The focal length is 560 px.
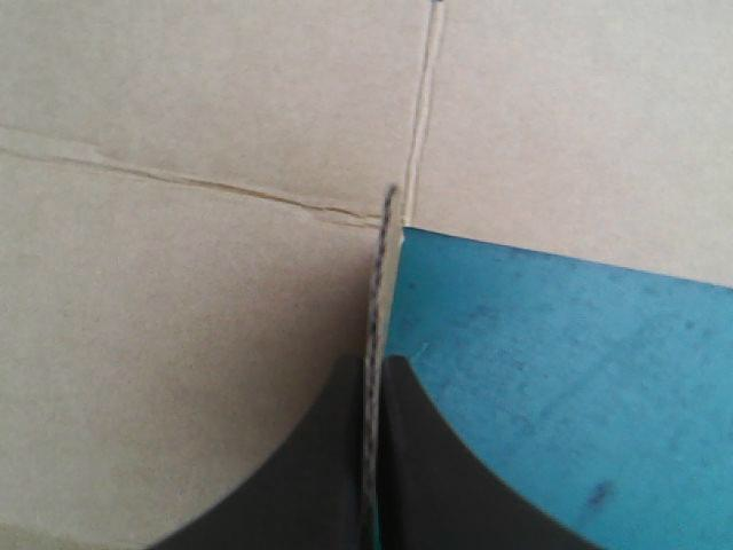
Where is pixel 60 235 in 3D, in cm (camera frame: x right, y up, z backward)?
(-9.1, 0.4, -17.1)

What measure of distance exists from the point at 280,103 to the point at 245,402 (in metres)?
0.093

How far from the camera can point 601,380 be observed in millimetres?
173

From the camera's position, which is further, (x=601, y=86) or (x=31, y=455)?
(x=31, y=455)

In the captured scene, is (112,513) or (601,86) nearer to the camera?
(601,86)

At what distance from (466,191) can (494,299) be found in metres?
0.034

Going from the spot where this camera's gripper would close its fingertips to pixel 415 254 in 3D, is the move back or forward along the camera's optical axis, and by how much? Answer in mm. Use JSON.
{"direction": "forward", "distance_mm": 46}

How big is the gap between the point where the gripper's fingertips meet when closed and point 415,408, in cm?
2.9

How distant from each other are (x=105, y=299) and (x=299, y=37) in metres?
0.098

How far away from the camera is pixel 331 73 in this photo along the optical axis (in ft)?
0.525

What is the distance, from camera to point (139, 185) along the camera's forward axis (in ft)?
0.551

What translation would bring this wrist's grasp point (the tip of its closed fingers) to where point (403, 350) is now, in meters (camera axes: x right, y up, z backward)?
(0.011, 0.001, -0.052)

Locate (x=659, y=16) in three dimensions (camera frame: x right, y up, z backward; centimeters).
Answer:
(7.9, 6.3, -15.4)

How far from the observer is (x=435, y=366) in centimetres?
17.4

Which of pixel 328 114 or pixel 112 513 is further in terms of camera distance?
pixel 112 513

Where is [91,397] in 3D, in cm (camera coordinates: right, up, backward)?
(-8.7, -4.7, -18.1)

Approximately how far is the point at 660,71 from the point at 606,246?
50 mm

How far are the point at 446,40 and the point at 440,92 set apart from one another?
0.014 metres

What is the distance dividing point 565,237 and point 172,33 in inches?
4.97

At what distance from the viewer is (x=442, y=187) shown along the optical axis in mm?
165

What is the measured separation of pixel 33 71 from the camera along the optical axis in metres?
0.162

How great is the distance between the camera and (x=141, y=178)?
0.550 ft

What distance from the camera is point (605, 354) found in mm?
171

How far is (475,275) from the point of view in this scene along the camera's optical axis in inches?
6.65

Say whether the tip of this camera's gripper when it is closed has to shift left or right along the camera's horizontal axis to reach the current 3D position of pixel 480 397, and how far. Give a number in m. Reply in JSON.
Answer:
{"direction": "right", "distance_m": 0.034}
